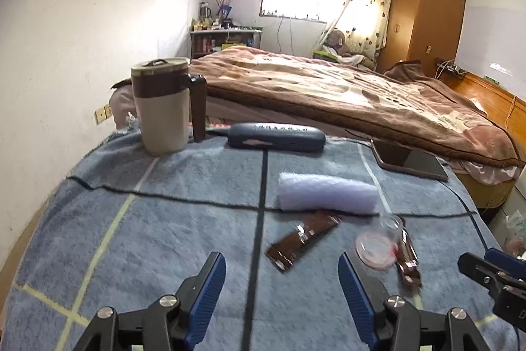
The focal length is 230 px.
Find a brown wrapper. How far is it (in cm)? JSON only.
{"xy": [303, 240], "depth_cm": 20.8}
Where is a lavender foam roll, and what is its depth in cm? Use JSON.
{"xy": [327, 194], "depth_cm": 23.7}
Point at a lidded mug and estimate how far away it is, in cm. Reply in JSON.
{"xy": [163, 104], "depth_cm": 24.9}
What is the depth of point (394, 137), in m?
0.656
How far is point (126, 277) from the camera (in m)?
0.157
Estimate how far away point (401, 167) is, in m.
0.335
